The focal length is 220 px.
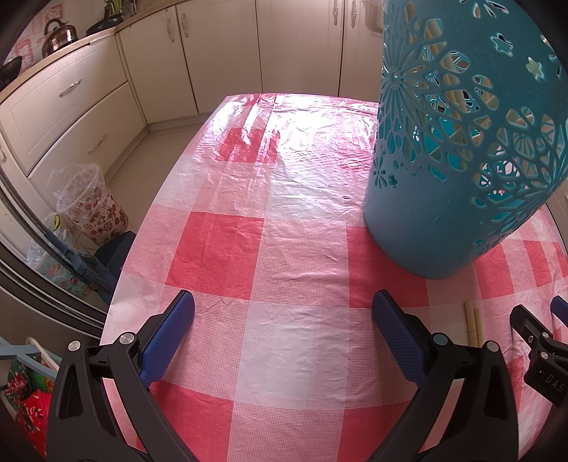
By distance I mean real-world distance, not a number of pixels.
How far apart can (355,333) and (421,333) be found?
4.0 centimetres

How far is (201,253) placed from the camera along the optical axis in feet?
0.42

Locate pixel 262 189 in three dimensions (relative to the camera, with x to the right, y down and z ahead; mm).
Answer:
(-14, -31, 157)

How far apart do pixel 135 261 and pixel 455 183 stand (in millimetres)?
176

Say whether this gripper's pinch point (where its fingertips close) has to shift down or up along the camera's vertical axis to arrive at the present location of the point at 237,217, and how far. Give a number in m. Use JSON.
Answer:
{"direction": "up", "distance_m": 0.044}

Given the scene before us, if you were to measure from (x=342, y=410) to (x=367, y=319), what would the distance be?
51 millimetres

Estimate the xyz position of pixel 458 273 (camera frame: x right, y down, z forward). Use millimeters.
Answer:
(124, 30, 115)

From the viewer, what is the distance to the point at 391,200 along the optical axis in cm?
10.2

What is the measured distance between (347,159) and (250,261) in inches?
4.85

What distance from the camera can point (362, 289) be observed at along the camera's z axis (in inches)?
4.50

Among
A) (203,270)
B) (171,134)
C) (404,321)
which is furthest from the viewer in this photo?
(171,134)

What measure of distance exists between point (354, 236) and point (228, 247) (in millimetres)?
80

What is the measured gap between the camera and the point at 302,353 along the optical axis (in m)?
0.10

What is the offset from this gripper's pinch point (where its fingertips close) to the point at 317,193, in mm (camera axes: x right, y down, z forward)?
(26, -62, 25)

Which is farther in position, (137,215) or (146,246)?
(137,215)

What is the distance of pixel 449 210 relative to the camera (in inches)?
2.82

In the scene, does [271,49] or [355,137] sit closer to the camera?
[355,137]

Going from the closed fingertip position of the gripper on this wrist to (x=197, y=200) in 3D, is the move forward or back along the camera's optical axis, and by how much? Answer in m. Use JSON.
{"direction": "forward", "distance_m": 0.020}

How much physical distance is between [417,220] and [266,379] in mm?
106

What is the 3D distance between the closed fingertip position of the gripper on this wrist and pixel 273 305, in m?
0.02

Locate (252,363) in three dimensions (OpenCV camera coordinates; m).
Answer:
(-0.015, 0.065, 0.093)

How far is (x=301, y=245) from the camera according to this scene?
5.19 inches

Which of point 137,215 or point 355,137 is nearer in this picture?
point 355,137

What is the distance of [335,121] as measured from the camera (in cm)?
21.7

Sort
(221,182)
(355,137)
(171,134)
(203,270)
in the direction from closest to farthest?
1. (203,270)
2. (221,182)
3. (355,137)
4. (171,134)

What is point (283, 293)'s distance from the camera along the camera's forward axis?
4.51 inches

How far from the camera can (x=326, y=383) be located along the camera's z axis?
86mm
